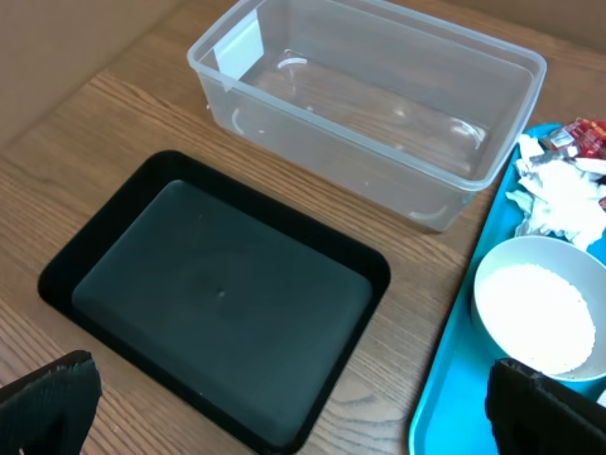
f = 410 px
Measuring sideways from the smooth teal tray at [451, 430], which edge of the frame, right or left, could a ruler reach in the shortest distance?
right

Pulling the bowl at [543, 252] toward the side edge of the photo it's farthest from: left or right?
left

